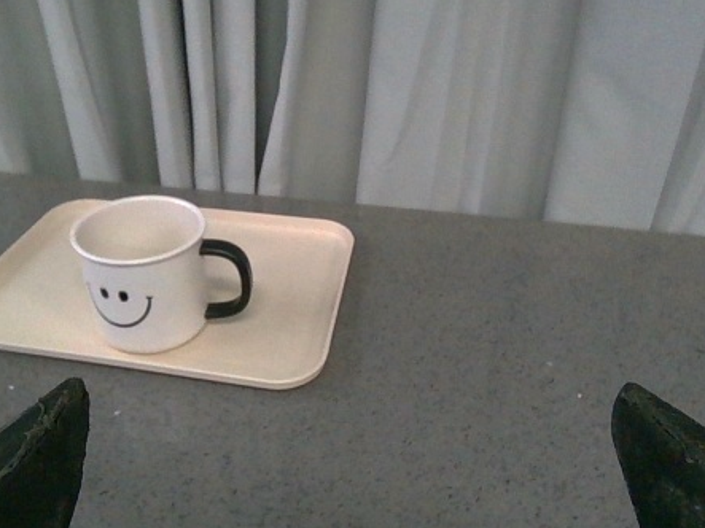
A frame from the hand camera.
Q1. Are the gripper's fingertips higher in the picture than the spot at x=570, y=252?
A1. No.

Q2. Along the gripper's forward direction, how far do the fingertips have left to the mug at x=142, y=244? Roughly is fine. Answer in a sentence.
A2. Projected onto the approach axis, the distance from the fingertips to the mug at x=142, y=244 comes to 36 centimetres.

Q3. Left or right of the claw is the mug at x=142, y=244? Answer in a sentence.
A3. The side of the gripper that the mug at x=142, y=244 is on is the left.

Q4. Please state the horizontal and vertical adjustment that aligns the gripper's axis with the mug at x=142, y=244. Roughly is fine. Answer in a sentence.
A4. The alignment correction needed for the mug at x=142, y=244 in the gripper's own frame is 13 centimetres left and 17 centimetres down.

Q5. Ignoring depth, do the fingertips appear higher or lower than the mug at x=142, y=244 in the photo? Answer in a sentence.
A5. The fingertips are lower in the photo.

